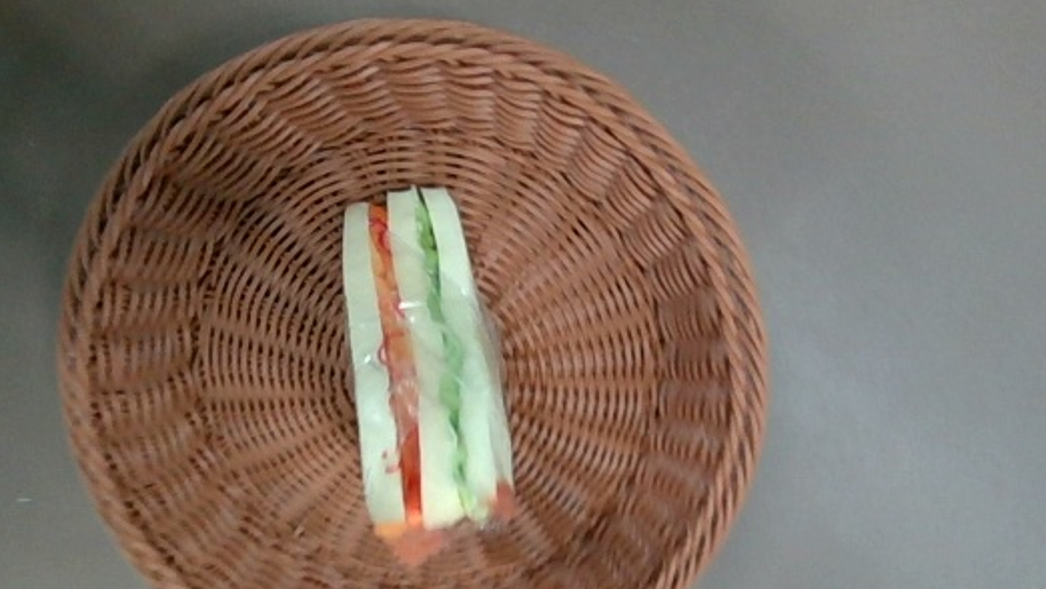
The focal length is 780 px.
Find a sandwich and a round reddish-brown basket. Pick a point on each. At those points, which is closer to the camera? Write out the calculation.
Sandwich: pixel (427, 375), depth ≈ 27.7 cm
Round reddish-brown basket: pixel (199, 495), depth ≈ 36.2 cm
Compare the depths: 27.7 < 36.2
Answer: sandwich
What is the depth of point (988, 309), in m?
0.376
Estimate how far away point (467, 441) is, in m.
0.266
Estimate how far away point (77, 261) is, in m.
0.308
